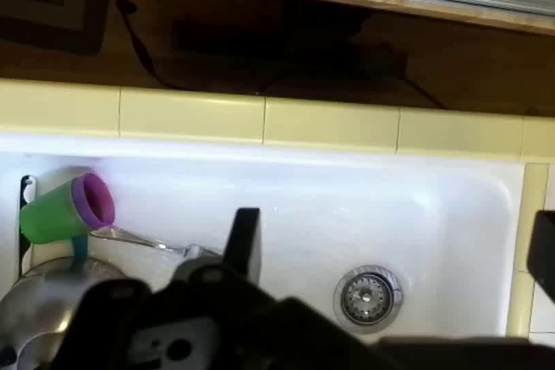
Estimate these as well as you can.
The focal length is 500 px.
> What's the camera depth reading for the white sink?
about 76.6 centimeters
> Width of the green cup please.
about 7.0 centimeters
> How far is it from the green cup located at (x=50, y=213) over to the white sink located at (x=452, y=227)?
about 57.1 centimeters
